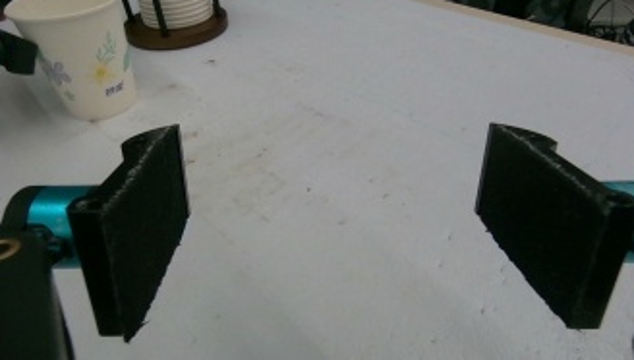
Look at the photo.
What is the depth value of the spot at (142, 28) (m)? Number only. 0.413
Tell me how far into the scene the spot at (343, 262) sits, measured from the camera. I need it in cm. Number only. 20.9
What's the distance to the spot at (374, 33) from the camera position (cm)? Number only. 41.3
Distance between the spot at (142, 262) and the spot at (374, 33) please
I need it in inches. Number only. 14.9
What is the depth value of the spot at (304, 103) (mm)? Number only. 319
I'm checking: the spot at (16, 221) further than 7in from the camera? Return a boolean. false
